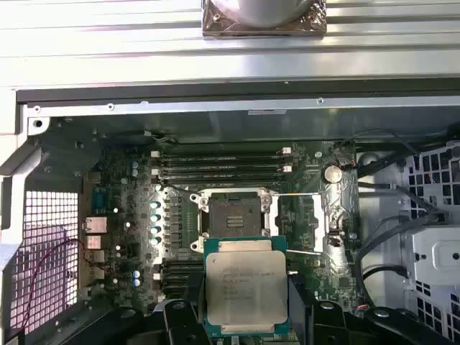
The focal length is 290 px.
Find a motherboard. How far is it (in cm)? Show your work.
Location: (160, 199)
Opposite edges: (85, 228), (358, 226)
Size in pixels = √((358 - 85)² + (228 - 226)²) = 273 px
Real size ≈ 30.1 cm
Distance from the camera = focal length × real size / size in pixels = 290 × 30.1 / 273 = 32.0 cm
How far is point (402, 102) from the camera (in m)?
0.184
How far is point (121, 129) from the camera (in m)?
0.270
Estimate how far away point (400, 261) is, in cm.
33.3
